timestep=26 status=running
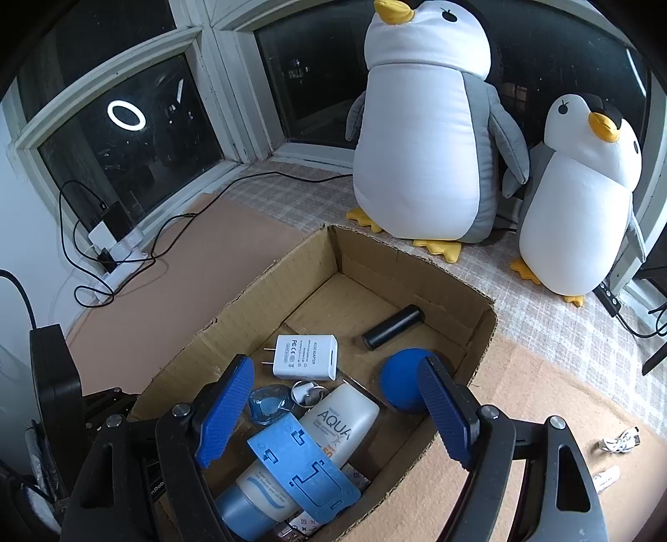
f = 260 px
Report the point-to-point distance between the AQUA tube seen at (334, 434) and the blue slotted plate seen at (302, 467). 1.3 inches
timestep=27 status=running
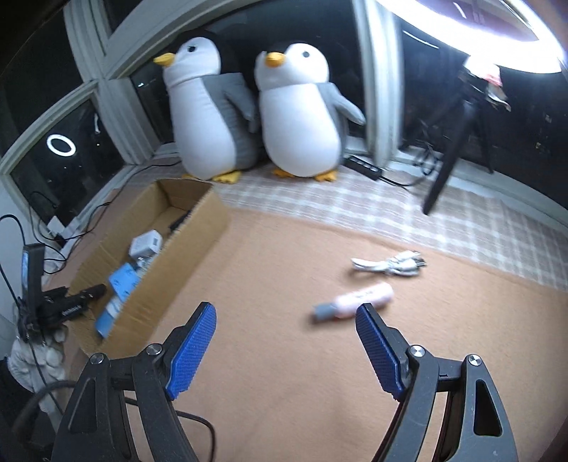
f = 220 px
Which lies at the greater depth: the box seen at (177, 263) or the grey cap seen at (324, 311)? The box
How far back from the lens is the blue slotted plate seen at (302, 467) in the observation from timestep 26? 5.3 inches
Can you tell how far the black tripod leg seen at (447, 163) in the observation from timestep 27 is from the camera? 7.7 inches
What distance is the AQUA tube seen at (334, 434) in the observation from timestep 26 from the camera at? 6.1 inches
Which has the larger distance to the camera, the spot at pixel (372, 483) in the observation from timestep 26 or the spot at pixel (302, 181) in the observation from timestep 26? The spot at pixel (302, 181) in the observation from timestep 26
